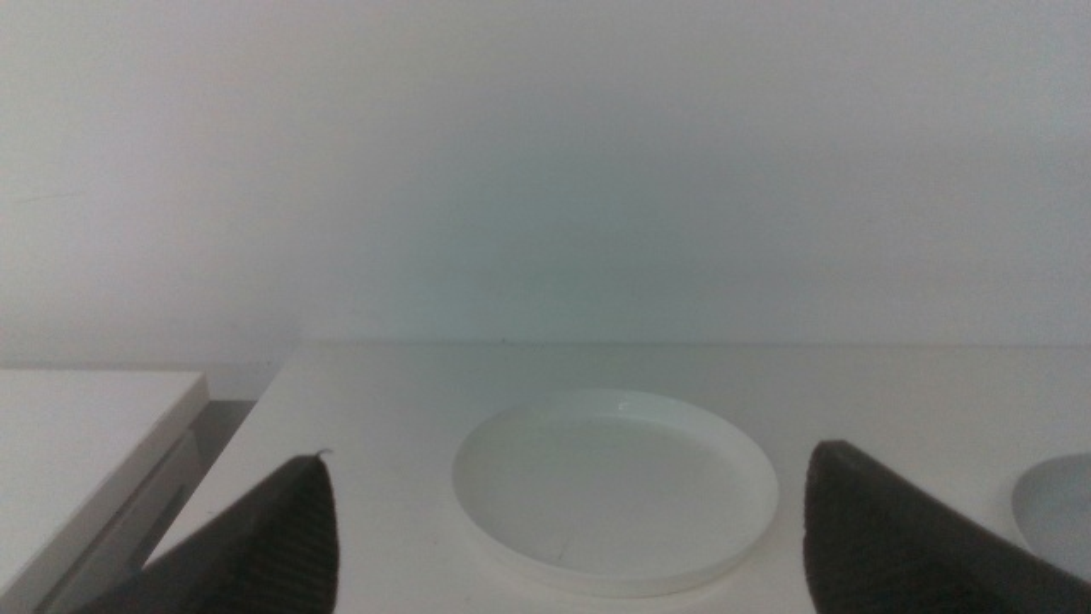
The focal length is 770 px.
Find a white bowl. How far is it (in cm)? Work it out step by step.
Location: (614, 488)
Edge pixels: (456, 493), (778, 493)
Size in pixels = 778 - 456 = 322 px
Actual size ≈ 18.0 cm
Depth = focal length · actual size / size in pixels = 770 · 18.0 / 322 = 43.0 cm
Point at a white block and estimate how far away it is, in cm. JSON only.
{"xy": [87, 446], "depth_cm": 50.6}
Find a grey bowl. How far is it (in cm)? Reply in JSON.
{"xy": [1057, 510], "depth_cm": 44.2}
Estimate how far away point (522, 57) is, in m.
0.570
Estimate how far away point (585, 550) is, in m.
0.411
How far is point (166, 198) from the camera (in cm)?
61.2
